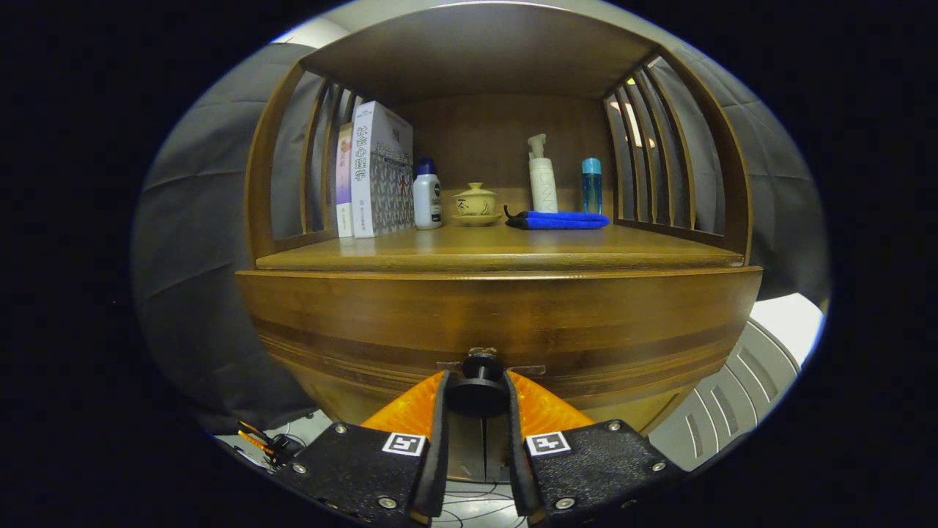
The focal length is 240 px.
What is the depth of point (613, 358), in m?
0.162
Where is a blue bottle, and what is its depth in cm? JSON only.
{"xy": [591, 185], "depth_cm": 35.6}
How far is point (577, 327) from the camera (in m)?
0.158
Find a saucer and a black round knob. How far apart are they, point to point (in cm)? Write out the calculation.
Saucer: pixel (477, 221), depth ≈ 37.5 cm
Black round knob: pixel (478, 392), depth ≈ 12.5 cm
Gap in the image plane ≈ 17.5 cm
Depth gap = 37.5 - 12.5 = 25.0 cm
Straight-line distance = √(gap in the image plane² + depth gap²) = √(17.5² + 25.0²) = 30.5 cm
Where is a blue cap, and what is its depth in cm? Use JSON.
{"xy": [425, 167], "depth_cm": 34.8}
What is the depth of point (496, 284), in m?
0.156
